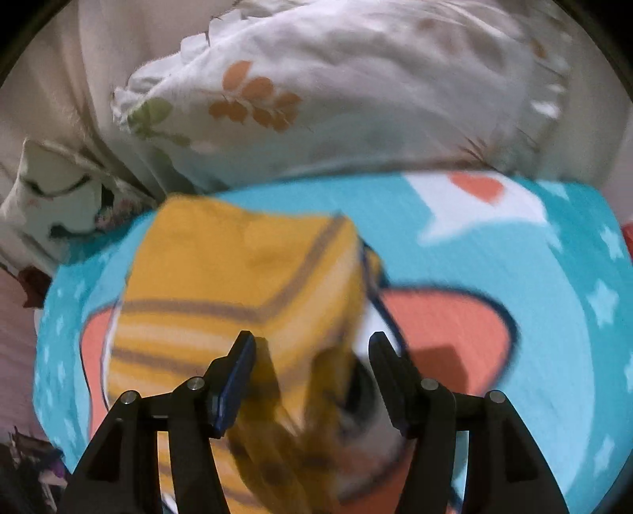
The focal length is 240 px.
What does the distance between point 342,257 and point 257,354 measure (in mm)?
77

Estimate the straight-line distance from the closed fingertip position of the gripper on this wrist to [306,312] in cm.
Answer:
1.7

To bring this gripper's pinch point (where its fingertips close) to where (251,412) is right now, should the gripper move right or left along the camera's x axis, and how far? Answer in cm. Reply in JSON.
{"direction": "left", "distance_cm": 3.3}

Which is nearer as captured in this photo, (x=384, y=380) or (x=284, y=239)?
(x=384, y=380)

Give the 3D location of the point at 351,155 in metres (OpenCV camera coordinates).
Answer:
(0.038, -0.112, 0.215)

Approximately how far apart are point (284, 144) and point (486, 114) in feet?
0.641

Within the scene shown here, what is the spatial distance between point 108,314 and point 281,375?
29.6cm

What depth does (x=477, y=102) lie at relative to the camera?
13.2 centimetres

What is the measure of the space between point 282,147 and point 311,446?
0.241m

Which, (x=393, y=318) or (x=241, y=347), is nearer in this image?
(x=241, y=347)

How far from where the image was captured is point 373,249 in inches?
7.63

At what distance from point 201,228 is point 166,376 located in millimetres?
119

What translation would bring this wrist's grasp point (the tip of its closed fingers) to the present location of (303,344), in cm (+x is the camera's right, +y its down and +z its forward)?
(-0.6, 0.4, 0.1)

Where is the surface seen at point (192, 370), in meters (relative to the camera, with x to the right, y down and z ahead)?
(-0.076, 0.063, 0.133)

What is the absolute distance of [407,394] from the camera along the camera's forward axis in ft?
0.234

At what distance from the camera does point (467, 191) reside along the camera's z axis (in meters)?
0.193

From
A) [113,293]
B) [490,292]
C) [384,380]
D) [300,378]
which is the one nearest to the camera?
[384,380]

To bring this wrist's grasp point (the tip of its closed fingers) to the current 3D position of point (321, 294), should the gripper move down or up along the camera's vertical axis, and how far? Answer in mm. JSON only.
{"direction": "up", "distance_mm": 23}

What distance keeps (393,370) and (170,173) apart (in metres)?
0.396

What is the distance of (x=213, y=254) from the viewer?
0.164 m

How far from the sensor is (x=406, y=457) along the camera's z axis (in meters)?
0.119

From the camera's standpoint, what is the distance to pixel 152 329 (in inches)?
5.86

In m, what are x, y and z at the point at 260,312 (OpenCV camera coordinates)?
(-0.031, 0.024, 0.142)

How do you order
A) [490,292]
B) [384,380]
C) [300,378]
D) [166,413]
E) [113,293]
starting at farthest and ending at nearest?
[113,293]
[490,292]
[300,378]
[384,380]
[166,413]

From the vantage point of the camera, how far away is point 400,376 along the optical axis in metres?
0.080

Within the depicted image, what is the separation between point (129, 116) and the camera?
0.553 ft

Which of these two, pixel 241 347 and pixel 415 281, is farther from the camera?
pixel 415 281
